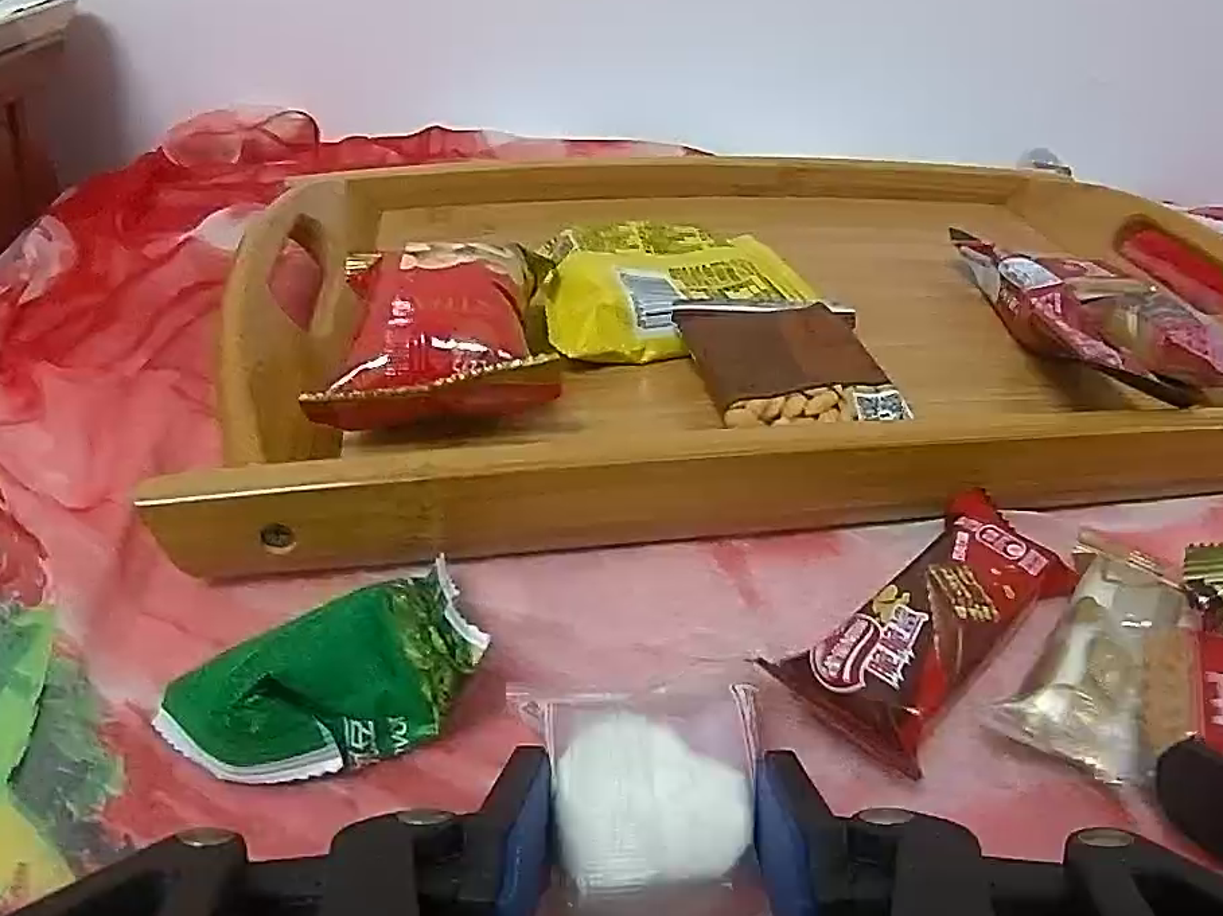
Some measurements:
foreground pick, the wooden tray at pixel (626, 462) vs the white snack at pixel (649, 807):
the white snack
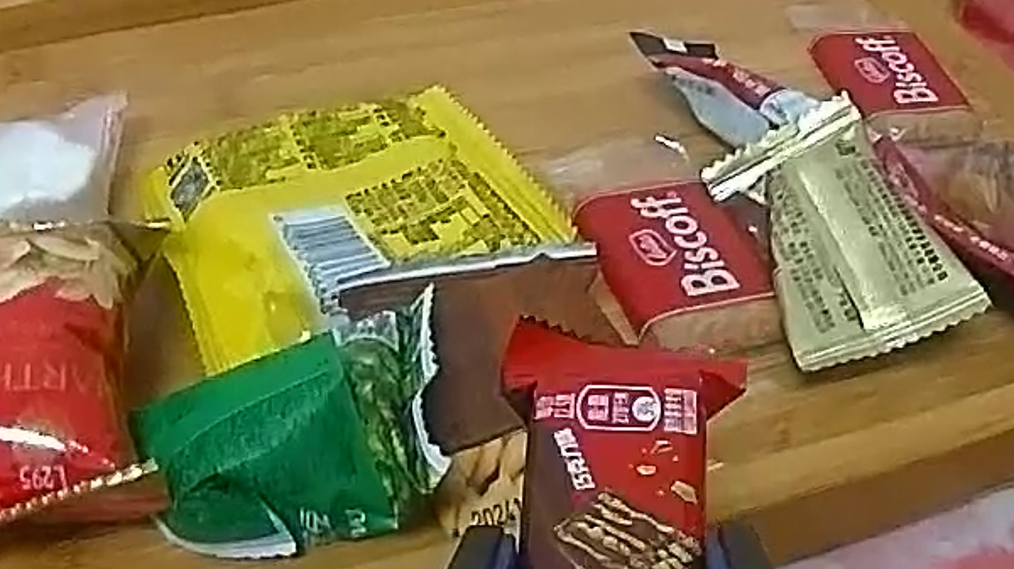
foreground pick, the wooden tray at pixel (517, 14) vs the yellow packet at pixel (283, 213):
the yellow packet
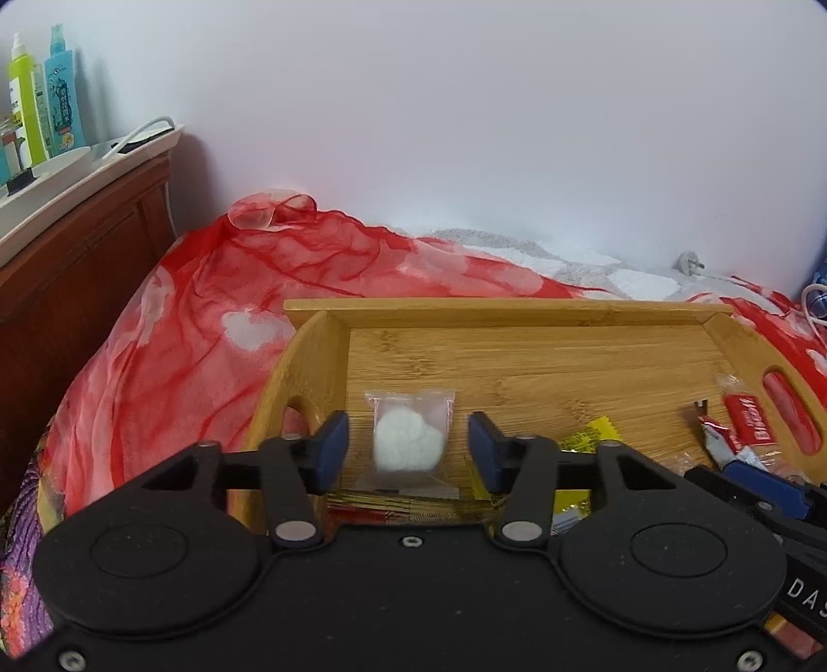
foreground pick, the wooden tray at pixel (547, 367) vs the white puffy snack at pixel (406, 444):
the white puffy snack
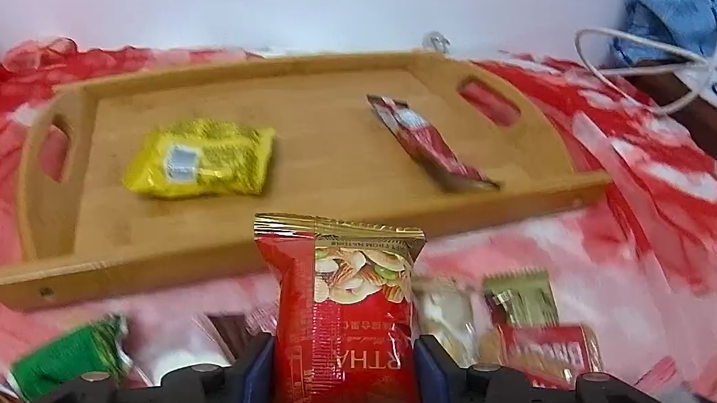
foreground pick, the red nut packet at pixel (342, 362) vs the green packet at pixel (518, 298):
the red nut packet
